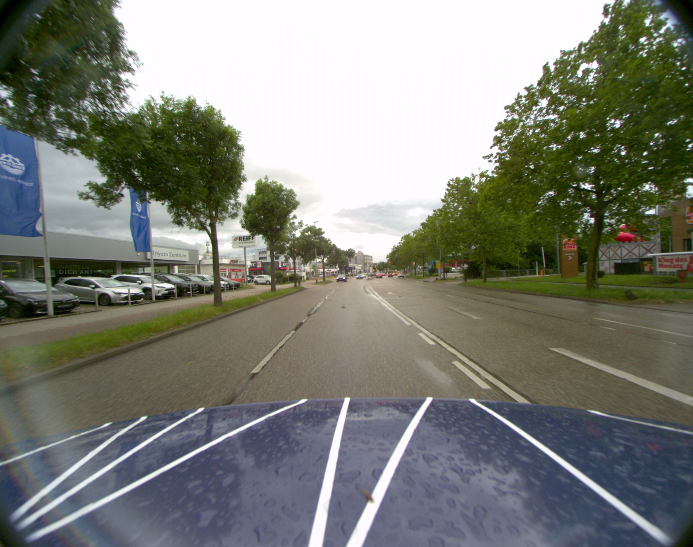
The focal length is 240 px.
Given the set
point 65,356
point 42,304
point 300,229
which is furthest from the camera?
point 300,229

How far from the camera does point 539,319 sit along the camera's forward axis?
803 cm

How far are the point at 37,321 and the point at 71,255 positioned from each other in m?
8.28

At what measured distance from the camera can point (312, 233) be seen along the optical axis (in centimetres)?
2384

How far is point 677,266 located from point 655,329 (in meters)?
14.9

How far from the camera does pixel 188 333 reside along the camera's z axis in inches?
287

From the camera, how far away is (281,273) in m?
39.8

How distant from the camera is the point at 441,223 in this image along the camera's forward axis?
27.0 metres

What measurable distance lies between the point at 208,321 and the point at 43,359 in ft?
13.9

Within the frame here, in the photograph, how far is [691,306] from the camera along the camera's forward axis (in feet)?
29.8

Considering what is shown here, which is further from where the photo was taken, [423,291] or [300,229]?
[300,229]

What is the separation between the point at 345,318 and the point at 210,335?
4372 mm

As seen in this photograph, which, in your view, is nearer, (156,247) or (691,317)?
(691,317)

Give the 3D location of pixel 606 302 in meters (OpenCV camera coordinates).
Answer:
(11.49, 1.16, 10.80)

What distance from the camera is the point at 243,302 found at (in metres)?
12.6

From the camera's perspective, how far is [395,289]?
2246 centimetres

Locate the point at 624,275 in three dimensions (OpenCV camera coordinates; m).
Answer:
(22.53, -0.08, 19.82)

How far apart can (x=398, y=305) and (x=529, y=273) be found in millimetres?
32879

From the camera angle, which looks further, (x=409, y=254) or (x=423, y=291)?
(x=409, y=254)

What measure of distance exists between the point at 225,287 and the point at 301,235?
8.75m

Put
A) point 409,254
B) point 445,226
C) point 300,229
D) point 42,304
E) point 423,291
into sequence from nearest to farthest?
point 42,304 < point 423,291 < point 445,226 < point 300,229 < point 409,254

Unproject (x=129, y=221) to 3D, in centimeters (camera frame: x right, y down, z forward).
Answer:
(-1175, -294, 1307)

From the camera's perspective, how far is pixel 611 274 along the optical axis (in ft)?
72.0
